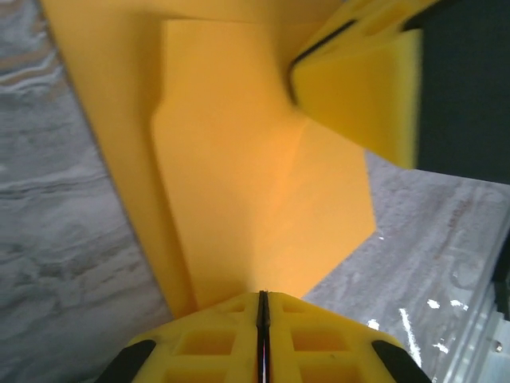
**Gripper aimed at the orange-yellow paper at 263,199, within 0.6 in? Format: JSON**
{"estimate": false}

